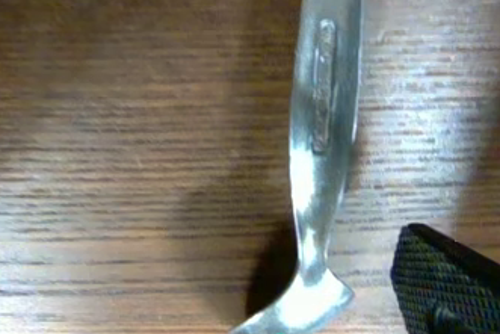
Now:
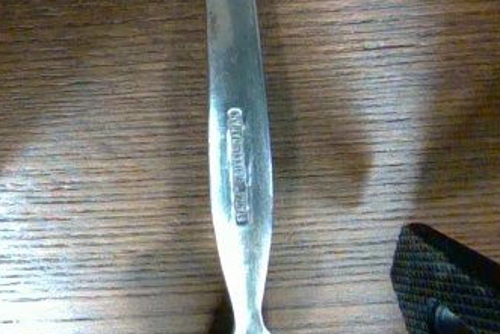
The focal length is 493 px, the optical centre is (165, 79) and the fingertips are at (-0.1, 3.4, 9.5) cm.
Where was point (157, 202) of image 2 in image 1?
[218, 133]
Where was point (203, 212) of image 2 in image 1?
[266, 145]
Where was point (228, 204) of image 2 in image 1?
[307, 131]
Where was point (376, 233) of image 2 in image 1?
[442, 174]
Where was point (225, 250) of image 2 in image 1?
[297, 181]
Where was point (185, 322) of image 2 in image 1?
[229, 267]
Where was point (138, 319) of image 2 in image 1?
[179, 263]
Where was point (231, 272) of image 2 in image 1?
[300, 206]
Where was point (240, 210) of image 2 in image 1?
[319, 139]
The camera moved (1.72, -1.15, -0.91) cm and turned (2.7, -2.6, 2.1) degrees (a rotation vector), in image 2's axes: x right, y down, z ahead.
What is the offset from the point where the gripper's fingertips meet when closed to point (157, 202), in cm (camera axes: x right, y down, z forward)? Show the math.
Same point in image 1: (218, 133)
Lens distortion: small
Without the rotation = (218, 133) rotated by (-2.7, 2.6, -2.1) degrees = (244, 155)
Parallax in x = 244 - 157 = 87 px
Pixels from centre = 244 - 165 = 79 px
Depth = (focal length * move right - pixels from centre * move ahead) / parallax = (493 * 1.72 - 79 * (-0.91)) / 87 = (847.96 - (-71.89)) / 87 = 919.85 / 87 = 10.6 cm
Right of the camera = (x - centre x) * depth / focal length = (157 - 165) * 10.6 / 493 = -0.2 cm
Down from the camera = (y - centre y) * depth / focal length = (202 - 79) * 10.6 / 493 = 2.6 cm
From the fingertips = (right, down, depth) - fingertips = (-0.2, 2.6, 10.6) - (-0.1, 3.4, 9.5) = (-0.1, -0.8, 1.1) cm
Between the fingers? maybe
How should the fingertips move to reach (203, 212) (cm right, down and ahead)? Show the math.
Same point in image 1: (266, 145)
Lens distortion: small
Without the rotation = (266, 145) rotated by (-2.7, 2.6, -2.1) degrees = (293, 165)
Parallax in x = 293 - 203 = 90 px
Pixels from centre = 293 - 165 = 128 px
Depth = (focal length * move right - pixels from centre * move ahead) / parallax = (493 * 1.72 - 128 * (-0.91)) / 90 = (847.96 - (-116.48)) / 90 = 964.44 / 90 = 10.7 cm
Right of the camera = (x - centre x) * depth / focal length = (203 - 165) * 10.7 / 493 = 0.8 cm
Down from the camera = (y - centre y) * depth / focal length = (212 - 79) * 10.7 / 493 = 2.9 cm
From the fingertips = (right, down, depth) - fingertips = (0.8, 2.9, 10.7) - (-0.1, 3.4, 9.5) = (0.9, -0.5, 1.2) cm
Between the fingers? maybe
